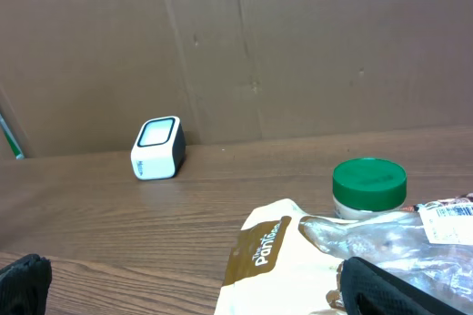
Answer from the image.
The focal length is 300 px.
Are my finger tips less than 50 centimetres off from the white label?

yes

